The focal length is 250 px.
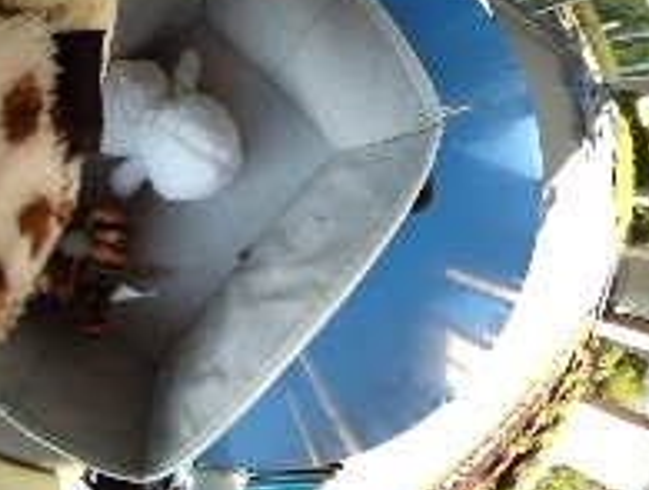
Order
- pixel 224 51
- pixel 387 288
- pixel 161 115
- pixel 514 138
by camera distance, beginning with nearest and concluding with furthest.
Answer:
1. pixel 161 115
2. pixel 224 51
3. pixel 387 288
4. pixel 514 138

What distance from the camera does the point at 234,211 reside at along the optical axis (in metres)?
0.247

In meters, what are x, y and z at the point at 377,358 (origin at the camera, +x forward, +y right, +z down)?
(0.386, 0.086, 0.182)

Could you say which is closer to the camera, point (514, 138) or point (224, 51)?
point (224, 51)

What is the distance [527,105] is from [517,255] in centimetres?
37.2

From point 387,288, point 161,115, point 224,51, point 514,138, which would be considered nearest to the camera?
point 161,115

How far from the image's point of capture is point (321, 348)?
335 millimetres

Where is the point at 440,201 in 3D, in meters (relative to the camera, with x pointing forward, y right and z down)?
(0.371, 0.185, -0.064)

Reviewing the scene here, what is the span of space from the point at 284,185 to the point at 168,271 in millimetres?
153

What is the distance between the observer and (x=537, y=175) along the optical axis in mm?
518

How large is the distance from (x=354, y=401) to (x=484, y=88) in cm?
61.2

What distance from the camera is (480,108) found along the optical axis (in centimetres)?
37.6

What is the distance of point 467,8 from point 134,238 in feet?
2.266

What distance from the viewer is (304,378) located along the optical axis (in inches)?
13.19

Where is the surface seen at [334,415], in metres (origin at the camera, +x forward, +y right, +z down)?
(0.377, 0.019, 0.284)

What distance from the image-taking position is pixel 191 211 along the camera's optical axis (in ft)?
0.753

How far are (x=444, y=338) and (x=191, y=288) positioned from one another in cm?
44.9

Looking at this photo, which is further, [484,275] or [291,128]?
[484,275]

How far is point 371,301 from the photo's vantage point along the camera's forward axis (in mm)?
353

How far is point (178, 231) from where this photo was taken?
228mm

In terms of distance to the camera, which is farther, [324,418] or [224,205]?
[324,418]

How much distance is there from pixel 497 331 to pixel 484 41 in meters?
0.683

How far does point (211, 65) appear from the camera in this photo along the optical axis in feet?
0.659
